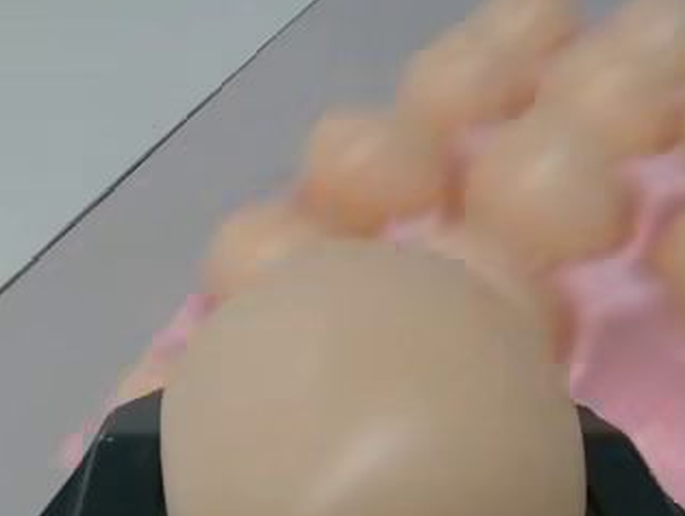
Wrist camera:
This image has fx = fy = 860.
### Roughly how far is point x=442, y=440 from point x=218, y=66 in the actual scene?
Roughly 32.7 centimeters

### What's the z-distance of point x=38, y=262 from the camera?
Roughly 27.3 centimeters

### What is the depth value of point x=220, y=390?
Roughly 7.1 centimeters

